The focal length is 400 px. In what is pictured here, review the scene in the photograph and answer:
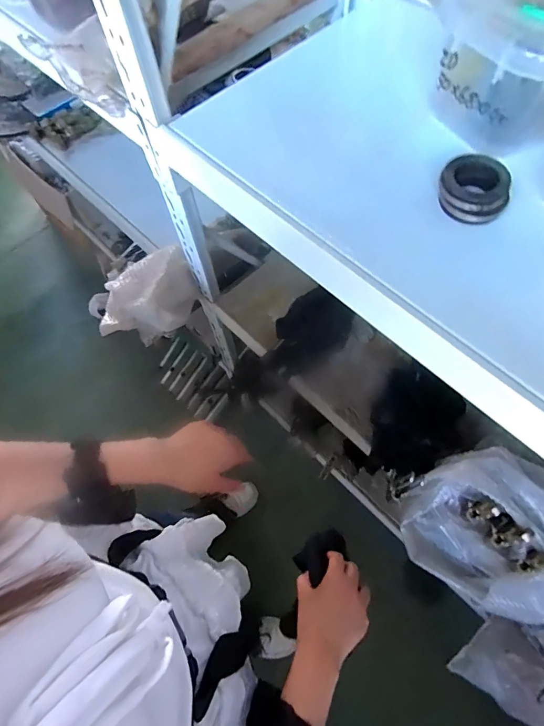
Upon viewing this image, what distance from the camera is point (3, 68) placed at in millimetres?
1080

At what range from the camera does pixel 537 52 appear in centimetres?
31.6

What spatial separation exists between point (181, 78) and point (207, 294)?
13.98 inches

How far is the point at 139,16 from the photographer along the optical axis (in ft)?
1.287

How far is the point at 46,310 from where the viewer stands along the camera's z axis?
5.892ft

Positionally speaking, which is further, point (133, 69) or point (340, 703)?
point (340, 703)

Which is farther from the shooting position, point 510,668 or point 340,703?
point 340,703

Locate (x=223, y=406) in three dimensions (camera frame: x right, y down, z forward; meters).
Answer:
(-0.165, 0.148, 1.378)

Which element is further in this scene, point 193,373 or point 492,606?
point 193,373

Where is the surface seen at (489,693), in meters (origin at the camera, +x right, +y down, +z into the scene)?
(0.426, 0.645, 0.786)

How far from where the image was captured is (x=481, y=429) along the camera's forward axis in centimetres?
59.4

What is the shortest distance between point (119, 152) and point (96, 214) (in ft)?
1.021

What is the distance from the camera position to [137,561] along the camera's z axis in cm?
38.4

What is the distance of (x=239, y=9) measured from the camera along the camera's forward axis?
499 millimetres

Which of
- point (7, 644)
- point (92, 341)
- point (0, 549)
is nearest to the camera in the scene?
point (7, 644)

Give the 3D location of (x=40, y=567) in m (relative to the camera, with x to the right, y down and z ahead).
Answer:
(-0.117, 0.103, 0.202)

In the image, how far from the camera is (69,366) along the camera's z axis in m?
1.694

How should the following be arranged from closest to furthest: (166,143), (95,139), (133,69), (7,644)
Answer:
(7,644) → (133,69) → (166,143) → (95,139)

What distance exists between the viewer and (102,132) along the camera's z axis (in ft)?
3.436

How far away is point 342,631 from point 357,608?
0.110 ft

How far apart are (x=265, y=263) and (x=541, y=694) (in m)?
0.943

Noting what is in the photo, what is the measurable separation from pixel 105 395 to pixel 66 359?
0.253 m

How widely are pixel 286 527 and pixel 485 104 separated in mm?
1137
